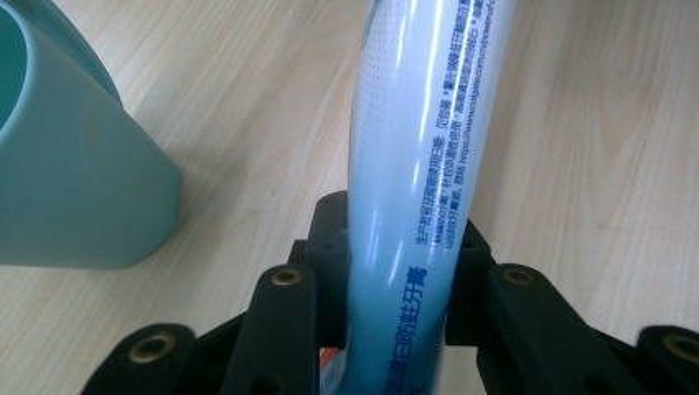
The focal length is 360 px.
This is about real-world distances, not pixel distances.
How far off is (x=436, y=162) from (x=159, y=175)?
0.153 metres

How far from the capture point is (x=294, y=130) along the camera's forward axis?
0.208 metres

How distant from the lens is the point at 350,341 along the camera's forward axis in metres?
0.080

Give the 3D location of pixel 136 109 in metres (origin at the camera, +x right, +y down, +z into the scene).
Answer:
(-0.133, -0.055, 0.221)

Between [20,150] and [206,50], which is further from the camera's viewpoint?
[206,50]

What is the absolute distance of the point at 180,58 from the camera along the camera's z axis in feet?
0.762

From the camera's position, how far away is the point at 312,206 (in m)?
0.192

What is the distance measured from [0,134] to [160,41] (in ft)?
0.555

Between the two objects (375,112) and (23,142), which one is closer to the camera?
(375,112)

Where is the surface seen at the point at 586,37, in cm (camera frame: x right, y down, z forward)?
(14.4, -9.8, 21.6)

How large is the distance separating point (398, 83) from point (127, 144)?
5.09 inches

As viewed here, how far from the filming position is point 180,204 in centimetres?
19.7

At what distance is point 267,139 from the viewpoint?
207 mm

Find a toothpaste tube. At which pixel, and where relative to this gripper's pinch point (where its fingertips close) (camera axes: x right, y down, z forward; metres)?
(412, 165), offset (0.003, -0.014, -0.042)

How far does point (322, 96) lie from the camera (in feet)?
0.704

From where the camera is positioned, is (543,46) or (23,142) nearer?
(23,142)

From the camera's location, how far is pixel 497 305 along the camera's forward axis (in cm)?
6.8

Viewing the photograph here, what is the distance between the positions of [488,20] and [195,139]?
0.186 metres
